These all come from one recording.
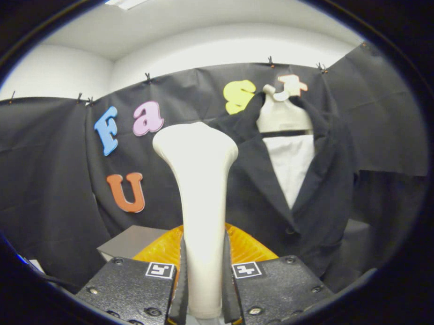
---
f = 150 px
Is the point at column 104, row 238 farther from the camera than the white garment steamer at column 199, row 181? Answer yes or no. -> Yes
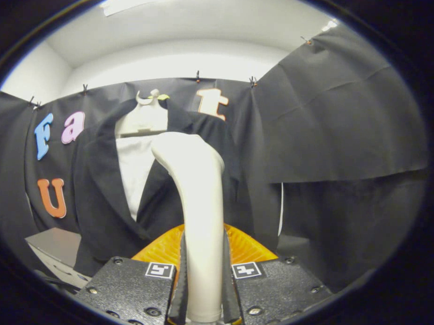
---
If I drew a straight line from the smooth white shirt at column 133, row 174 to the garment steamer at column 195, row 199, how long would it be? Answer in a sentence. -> A straight line from the smooth white shirt at column 133, row 174 to the garment steamer at column 195, row 199 would be 20.6 cm long.
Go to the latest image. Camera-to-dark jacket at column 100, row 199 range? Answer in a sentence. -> Looking through the camera, the dark jacket at column 100, row 199 is about 21.5 cm away.
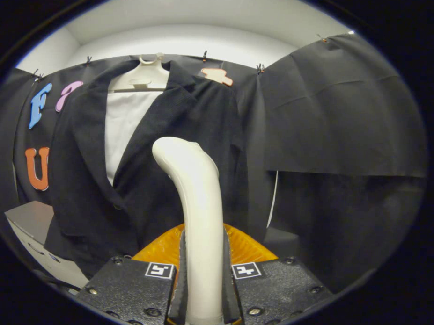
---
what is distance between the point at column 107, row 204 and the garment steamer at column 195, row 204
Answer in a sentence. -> The straight-line distance between the point at column 107, row 204 and the garment steamer at column 195, row 204 is 16.2 cm.
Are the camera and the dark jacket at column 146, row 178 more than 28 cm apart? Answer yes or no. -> No
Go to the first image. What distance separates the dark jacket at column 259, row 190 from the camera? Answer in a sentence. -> The depth of the dark jacket at column 259, row 190 is 26.2 cm.
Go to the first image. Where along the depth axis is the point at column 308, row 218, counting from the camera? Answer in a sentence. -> The camera depth at the point at column 308, row 218 is 25.6 cm.
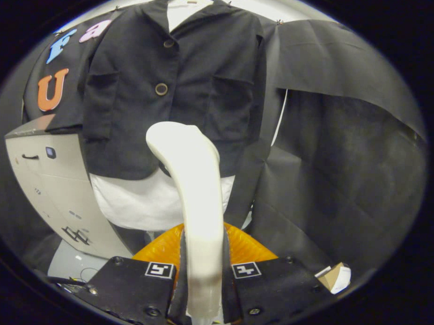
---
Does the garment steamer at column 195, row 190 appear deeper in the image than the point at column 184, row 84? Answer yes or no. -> No
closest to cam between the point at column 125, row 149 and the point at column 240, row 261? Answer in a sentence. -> Of the point at column 240, row 261 and the point at column 125, row 149, the one nearer the lens is the point at column 240, row 261.
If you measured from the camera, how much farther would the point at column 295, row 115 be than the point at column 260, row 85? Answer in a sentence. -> The distance from the camera to the point at column 295, row 115 exceeds that to the point at column 260, row 85 by 37.9 cm.
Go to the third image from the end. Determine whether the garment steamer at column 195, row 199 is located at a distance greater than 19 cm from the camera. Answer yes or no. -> No
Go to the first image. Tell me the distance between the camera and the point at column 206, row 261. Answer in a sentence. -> In camera coordinates, the point at column 206, row 261 has a depth of 8.5 cm.
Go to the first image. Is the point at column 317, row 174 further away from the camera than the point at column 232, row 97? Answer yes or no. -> No
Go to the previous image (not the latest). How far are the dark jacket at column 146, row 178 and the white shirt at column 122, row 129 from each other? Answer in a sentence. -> The actual distance between the dark jacket at column 146, row 178 and the white shirt at column 122, row 129 is close to 10.2 cm.
